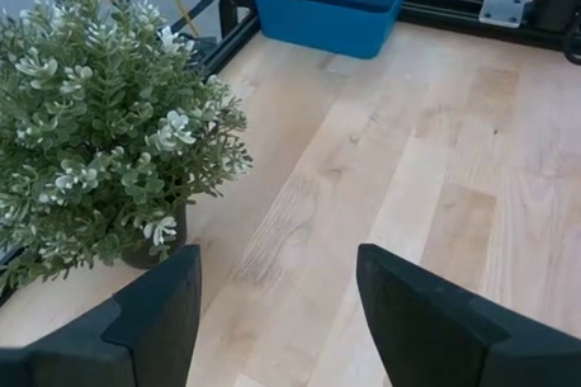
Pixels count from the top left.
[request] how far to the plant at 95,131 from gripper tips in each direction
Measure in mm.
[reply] 94mm to the left, 9mm up and 131mm forward.
